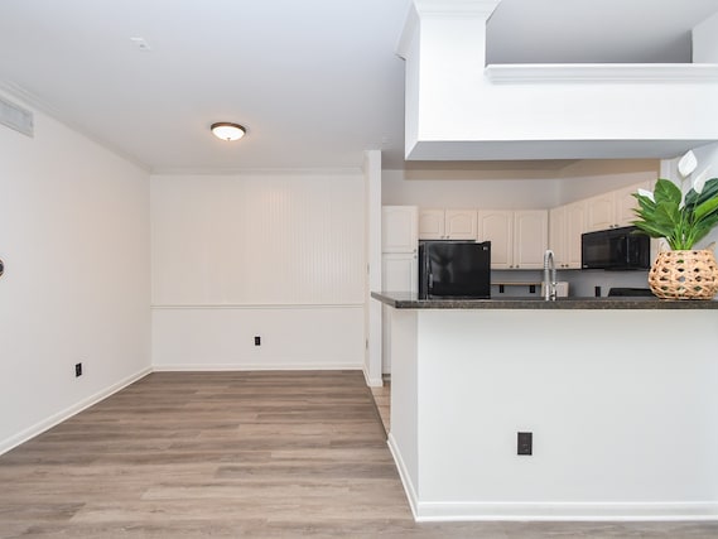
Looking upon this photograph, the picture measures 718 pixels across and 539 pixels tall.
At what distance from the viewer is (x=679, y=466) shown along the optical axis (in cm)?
188

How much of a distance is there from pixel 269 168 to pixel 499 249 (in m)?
2.97

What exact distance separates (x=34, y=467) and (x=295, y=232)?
3.13 meters

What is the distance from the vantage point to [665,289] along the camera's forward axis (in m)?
1.83

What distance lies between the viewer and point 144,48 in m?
2.01

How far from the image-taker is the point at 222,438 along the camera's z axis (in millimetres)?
2647

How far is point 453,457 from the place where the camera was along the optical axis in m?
1.84

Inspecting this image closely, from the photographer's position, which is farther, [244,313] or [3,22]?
[244,313]

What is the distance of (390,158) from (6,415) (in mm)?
4052

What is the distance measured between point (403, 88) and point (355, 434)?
8.35 feet

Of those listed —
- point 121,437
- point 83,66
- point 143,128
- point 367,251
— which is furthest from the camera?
point 367,251

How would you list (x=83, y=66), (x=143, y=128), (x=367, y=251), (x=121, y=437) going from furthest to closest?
(x=367, y=251) → (x=143, y=128) → (x=121, y=437) → (x=83, y=66)

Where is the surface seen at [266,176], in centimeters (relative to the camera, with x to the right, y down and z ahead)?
(-116, -116, 447)

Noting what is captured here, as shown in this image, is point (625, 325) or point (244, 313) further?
point (244, 313)

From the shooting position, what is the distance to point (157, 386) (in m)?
3.83

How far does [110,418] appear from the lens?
2.97m

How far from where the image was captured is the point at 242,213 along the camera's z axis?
446 cm

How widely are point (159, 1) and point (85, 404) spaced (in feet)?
10.7

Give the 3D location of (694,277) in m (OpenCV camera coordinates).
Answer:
(1.56, 0.03, 1.78)

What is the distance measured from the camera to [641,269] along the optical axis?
126 inches

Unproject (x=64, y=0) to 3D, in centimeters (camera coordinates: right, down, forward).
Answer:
(-139, -127, 165)

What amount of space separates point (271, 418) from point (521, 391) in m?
2.04
